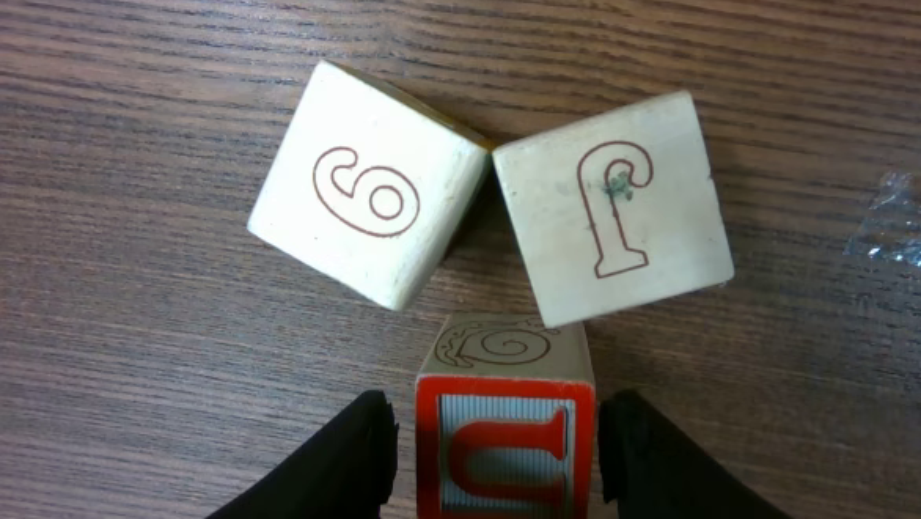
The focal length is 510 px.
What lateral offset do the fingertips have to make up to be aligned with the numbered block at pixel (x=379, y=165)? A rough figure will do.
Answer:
2 cm left.
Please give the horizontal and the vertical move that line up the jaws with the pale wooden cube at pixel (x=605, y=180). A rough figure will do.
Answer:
2 cm right, 5 cm up.
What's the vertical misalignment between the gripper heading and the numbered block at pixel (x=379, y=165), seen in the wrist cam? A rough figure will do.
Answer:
5 cm up.
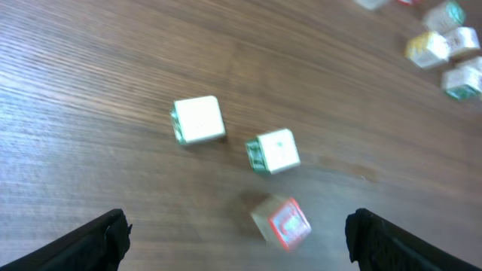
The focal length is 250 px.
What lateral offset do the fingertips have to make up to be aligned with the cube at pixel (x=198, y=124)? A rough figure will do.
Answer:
3 cm left.
